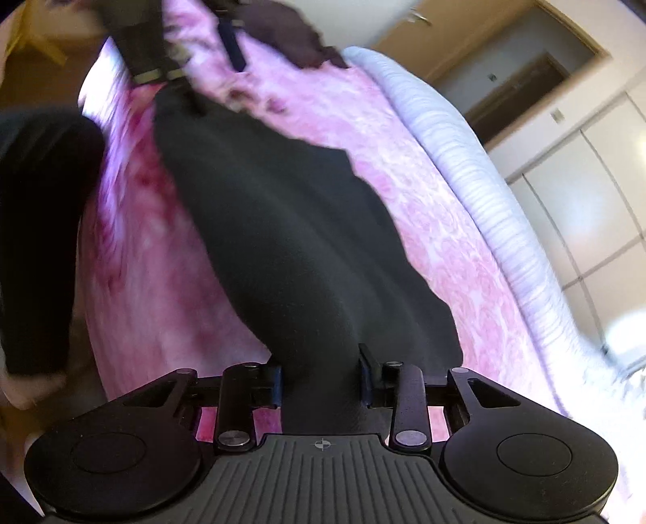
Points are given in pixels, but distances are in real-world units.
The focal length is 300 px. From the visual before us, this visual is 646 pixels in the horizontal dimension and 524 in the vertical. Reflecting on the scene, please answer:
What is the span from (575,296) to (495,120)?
1.56 metres

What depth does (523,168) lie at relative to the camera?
1458 millimetres

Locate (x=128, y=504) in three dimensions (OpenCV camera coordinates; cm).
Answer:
(-3.2, 3.9, 3.3)

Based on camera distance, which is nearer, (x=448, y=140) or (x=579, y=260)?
(x=448, y=140)

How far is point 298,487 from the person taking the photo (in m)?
0.04

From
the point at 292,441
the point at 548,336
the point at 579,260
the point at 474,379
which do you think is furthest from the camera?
the point at 579,260

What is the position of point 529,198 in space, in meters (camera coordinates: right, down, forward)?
(1.290, -0.482, 1.486)

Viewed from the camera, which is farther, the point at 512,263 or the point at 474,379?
the point at 512,263

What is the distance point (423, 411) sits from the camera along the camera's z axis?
0.07 meters

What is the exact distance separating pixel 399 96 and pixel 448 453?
0.96m

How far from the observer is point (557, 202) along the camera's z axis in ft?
4.45

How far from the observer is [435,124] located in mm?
745

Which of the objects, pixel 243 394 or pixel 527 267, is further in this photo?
pixel 527 267

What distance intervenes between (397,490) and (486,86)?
9.490ft

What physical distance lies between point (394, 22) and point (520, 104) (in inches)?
50.65

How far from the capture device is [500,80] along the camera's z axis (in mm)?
1814

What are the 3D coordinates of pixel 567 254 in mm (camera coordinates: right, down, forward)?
(1502, -138, 1371)

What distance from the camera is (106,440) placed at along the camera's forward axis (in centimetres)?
4.6

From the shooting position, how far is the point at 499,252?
2.168 feet

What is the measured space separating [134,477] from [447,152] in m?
0.88

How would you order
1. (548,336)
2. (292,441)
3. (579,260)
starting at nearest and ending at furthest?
(292,441), (548,336), (579,260)

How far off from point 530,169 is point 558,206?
0.28m

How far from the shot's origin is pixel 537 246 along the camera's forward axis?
0.63m
